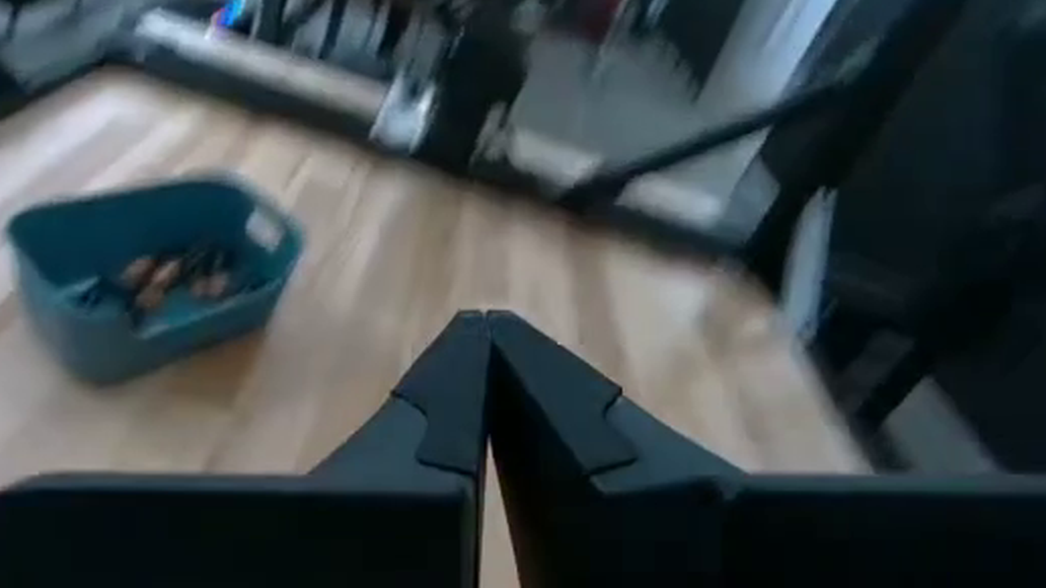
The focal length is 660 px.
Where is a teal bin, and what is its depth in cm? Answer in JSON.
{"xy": [78, 236], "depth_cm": 39.6}
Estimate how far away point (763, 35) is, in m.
4.72
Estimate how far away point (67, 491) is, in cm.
3.4
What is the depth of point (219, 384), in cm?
37.9
